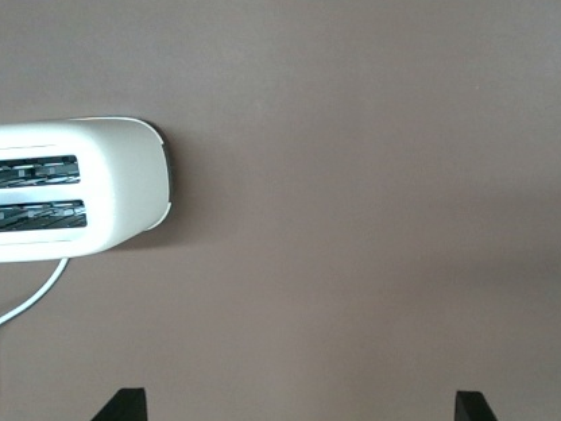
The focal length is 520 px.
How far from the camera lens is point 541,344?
0.63 metres

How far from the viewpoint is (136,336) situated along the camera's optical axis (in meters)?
0.70

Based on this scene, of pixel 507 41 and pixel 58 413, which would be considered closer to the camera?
pixel 507 41

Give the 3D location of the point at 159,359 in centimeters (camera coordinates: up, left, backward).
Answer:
(-19.6, 15.7, -69.9)

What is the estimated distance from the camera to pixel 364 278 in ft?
2.12

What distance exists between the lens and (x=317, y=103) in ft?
2.03

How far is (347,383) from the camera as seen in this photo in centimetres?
67.4

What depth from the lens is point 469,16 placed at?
58.1 centimetres

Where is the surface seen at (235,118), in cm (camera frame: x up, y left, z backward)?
(10.9, 5.2, -63.3)

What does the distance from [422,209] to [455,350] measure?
189 mm

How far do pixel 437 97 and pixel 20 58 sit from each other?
0.49m

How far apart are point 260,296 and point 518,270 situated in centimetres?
32.5

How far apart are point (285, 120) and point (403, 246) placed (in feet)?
0.69

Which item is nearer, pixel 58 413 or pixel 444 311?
pixel 444 311

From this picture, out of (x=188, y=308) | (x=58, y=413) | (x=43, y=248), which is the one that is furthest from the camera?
(x=58, y=413)

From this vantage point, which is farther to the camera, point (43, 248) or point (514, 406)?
point (514, 406)

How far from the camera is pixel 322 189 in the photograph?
0.64 metres

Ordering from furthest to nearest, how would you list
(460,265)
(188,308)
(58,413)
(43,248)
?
(58,413)
(188,308)
(460,265)
(43,248)

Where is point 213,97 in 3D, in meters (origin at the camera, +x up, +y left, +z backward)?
(0.133, 0.077, -0.633)

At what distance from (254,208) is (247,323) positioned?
0.491 feet

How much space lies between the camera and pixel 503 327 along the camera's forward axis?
0.64 metres

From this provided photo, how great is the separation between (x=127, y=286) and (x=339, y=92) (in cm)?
36.1

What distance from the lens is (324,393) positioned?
0.68 meters
